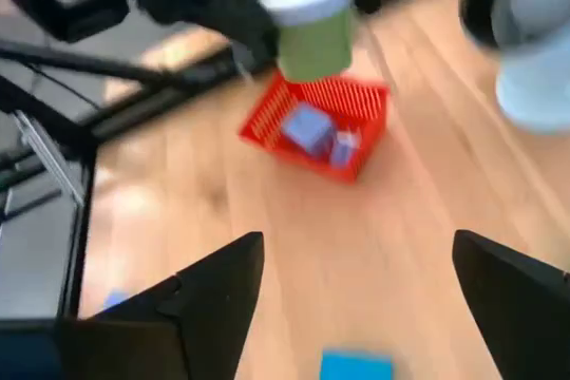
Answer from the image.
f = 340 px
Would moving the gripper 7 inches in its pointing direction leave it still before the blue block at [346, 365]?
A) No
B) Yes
A) No
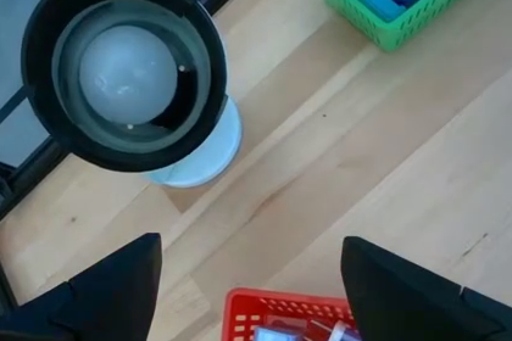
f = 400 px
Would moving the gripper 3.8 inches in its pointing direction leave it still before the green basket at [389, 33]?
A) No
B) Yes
B) Yes
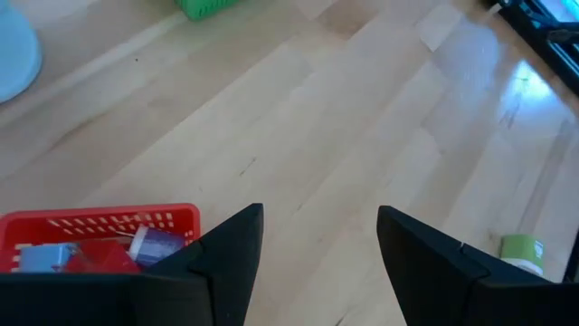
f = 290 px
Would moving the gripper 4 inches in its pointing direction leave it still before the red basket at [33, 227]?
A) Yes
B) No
B) No
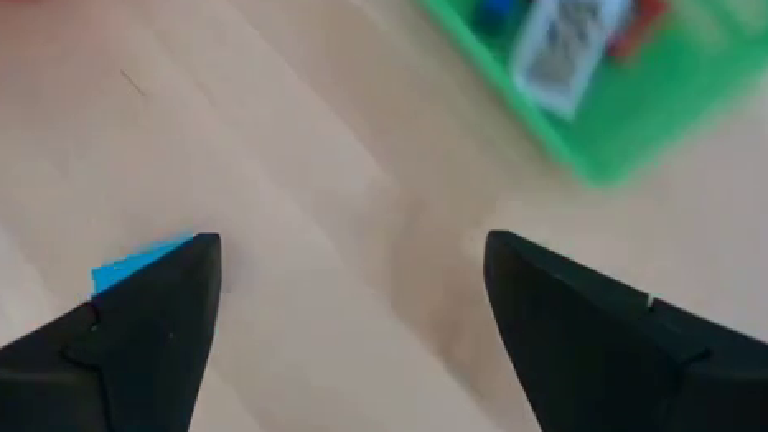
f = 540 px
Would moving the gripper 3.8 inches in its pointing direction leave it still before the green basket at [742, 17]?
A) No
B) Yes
B) Yes
